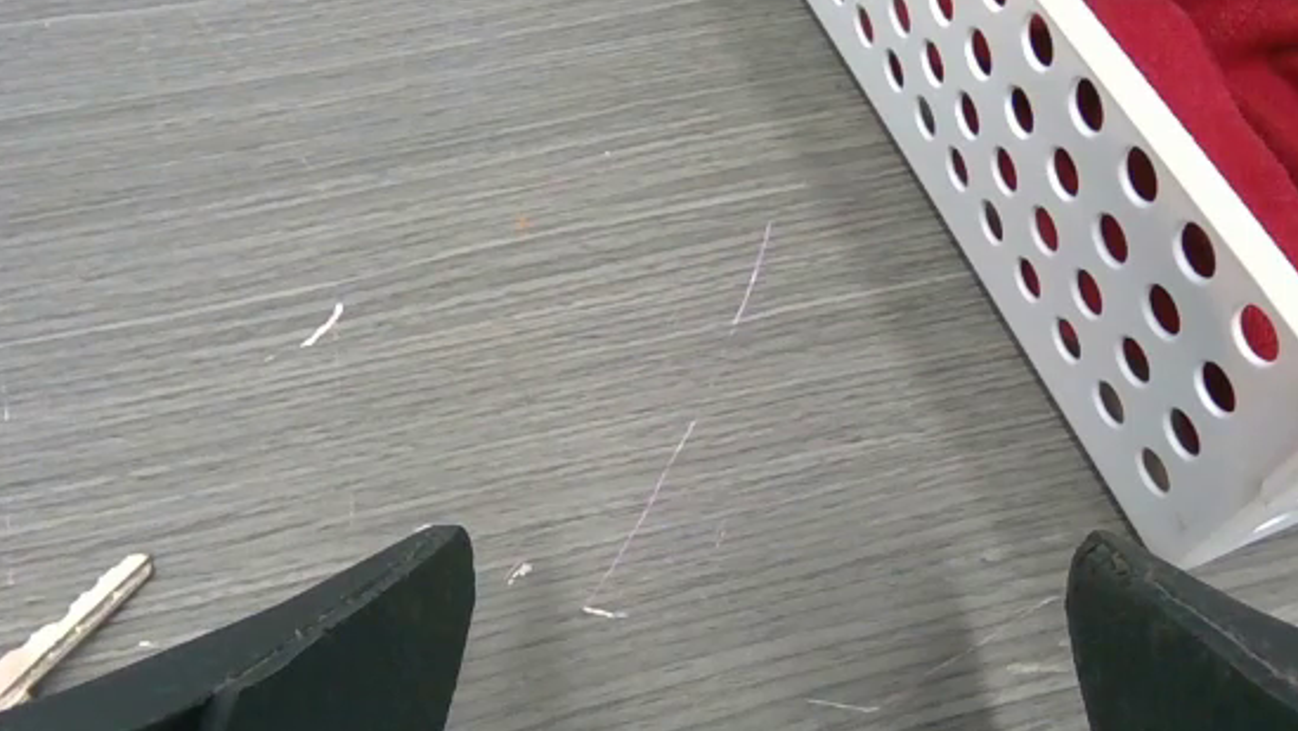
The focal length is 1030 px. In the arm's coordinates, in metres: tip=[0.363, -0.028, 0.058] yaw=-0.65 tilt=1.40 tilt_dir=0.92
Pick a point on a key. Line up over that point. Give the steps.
Key: pixel (3, 682)
Spot straight below the gripper: (761, 649)
Gap right in the picture ≈ -0.134 m
Gap up in the picture ≈ -0.009 m
Picture right, in the arm's axes = (cos(yaw), sin(yaw)) = (cos(-0.65), sin(-0.65)) = (0.796, -0.605)
Picture up, in the arm's axes = (-sin(yaw), cos(yaw)) = (0.605, 0.796)
Move = gap right × picture right + gap up × picture up = -0.134 × (0.796, -0.605) + (-0.009) × (0.605, 0.796) = (-0.112, 0.074) m
Goal = tip + move = (0.363, -0.028) + (-0.112, 0.074) = (0.251, 0.046) m
Length of the move = √((-0.112)² + 0.074²) = 0.134 m
Already lined up (within 0.02 m)? 0.134 ≥ 0.02, so no
